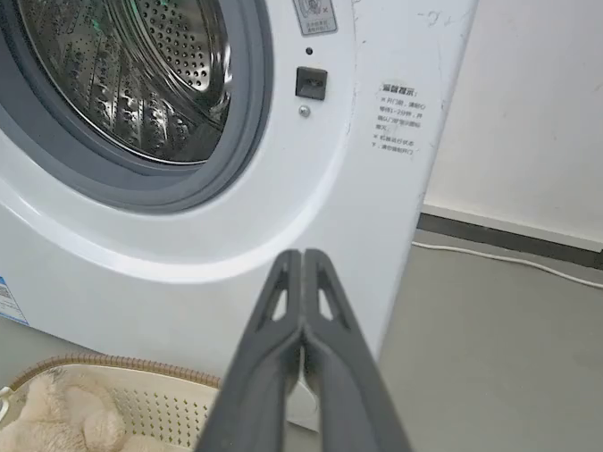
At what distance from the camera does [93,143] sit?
52.4 cm

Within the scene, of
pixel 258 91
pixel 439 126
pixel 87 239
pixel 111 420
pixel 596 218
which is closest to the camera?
pixel 439 126

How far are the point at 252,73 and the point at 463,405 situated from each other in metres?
0.57

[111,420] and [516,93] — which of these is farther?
[516,93]

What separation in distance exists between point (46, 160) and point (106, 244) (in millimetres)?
114

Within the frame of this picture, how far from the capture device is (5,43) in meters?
0.46

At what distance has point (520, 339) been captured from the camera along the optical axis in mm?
751

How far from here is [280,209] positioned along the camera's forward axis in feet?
1.30

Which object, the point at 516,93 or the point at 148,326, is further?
the point at 516,93

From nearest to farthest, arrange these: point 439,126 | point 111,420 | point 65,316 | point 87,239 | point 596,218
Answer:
point 439,126
point 111,420
point 87,239
point 65,316
point 596,218

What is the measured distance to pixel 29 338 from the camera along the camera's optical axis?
0.69m

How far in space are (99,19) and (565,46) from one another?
705 millimetres

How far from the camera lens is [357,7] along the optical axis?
10.55 inches

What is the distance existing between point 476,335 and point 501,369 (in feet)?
0.23

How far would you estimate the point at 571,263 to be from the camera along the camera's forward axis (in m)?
0.89

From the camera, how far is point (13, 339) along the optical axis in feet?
2.27

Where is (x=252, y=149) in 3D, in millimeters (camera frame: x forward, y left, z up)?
(380, 43, 67)

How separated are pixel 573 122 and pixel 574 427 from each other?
1.625ft

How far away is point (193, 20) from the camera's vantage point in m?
0.71

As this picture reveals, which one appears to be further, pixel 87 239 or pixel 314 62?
pixel 87 239

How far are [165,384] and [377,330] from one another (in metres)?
0.26

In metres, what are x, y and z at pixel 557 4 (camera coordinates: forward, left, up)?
(0.673, -0.392, 0.341)

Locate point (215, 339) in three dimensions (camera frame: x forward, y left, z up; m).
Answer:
(0.518, 0.104, -0.135)
